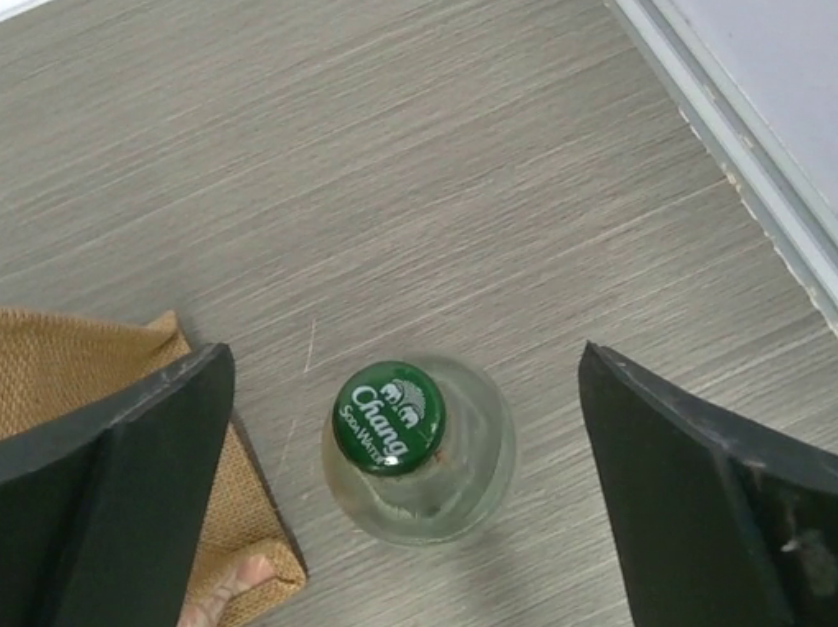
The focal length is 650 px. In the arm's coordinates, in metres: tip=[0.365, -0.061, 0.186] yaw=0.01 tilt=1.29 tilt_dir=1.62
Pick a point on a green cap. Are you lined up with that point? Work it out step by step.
Green cap: pixel (391, 414)
Spot straight below the gripper: (404, 361)
Gap right in the image ≈ -0.003 m
Gap up in the image ≈ -0.012 m
Image right, in the arm's axes = (cos(yaw), sin(yaw)) = (cos(0.01), sin(0.01)) = (1.000, 0.010)
Image up, in the arm's axes = (-sin(yaw), cos(yaw)) = (-0.010, 1.000)
Move = gap right · image right + gap up · image up = -0.003 · (1.000, 0.010) + (-0.012) · (-0.010, 1.000) = (-0.003, -0.012) m
Target = tip + move = (0.365, -0.061) + (-0.003, -0.012) = (0.362, -0.073) m
Distance to move = √((-0.003)² + (-0.012)²) = 0.012 m
Lined up (within 0.02 m)? 0.012 < 0.02, so yes
